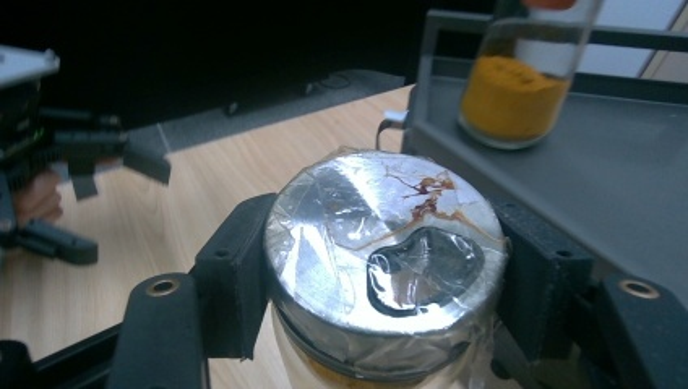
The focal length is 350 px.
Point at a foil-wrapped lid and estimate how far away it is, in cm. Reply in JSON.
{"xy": [387, 243], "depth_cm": 7.7}
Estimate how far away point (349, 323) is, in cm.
6.4
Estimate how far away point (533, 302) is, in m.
0.074
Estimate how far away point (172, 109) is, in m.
1.312
